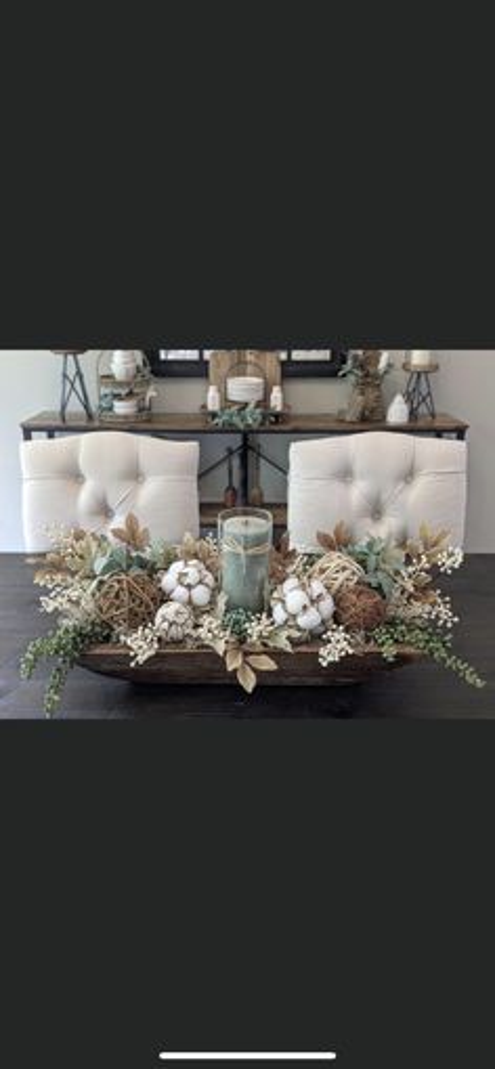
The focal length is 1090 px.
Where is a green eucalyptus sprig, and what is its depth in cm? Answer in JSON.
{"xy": [426, 648], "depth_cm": 184.2}
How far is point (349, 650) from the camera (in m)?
1.84
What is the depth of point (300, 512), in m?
2.99
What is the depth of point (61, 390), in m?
4.21
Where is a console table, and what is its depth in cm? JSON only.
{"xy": [248, 437], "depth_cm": 422.0}
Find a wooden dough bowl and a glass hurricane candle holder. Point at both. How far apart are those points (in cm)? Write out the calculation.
Wooden dough bowl: at (214, 667), depth ≈ 191.1 cm
Glass hurricane candle holder: at (246, 558), depth ≈ 192.8 cm
Offset in the image plane ≈ 19.9 cm
Depth offset = 192.8 − 191.1 = 1.7 cm
Total distance = √(offset in the image plane² + depth offset²) = √(19.9² + 1.7²) = 20.0 cm
